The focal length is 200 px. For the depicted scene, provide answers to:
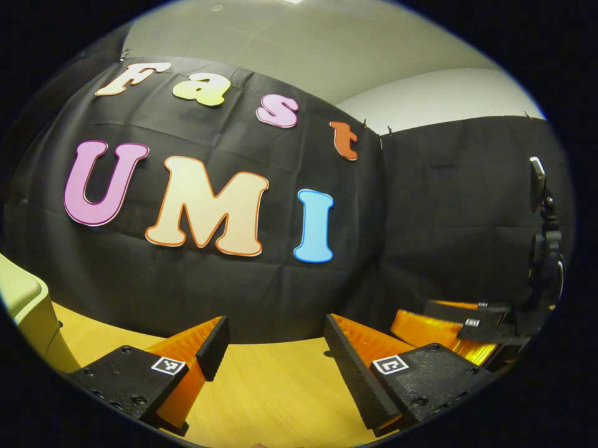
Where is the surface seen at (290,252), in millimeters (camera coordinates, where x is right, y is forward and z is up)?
(-26, 633, -107)

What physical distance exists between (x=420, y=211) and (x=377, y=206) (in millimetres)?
212

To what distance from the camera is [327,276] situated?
69.1cm

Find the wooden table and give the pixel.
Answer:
(267,392)

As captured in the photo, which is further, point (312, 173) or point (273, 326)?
point (312, 173)

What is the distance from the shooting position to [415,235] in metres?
0.76

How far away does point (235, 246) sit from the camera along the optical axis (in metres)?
0.55

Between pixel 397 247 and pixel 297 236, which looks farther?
pixel 397 247

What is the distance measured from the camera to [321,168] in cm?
75.7

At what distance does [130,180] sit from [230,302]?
506mm

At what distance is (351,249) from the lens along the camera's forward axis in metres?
0.76

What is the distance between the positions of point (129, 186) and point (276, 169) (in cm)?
48.3

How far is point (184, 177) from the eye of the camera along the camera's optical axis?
19.18 inches

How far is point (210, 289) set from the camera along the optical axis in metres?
0.49

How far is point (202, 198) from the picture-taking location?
0.51 metres

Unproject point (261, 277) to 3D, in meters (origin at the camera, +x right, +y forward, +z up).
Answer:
(-0.111, 0.574, -0.185)

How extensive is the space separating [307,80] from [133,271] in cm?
226.2

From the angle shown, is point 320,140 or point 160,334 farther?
point 320,140

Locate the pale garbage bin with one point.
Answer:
(30, 308)
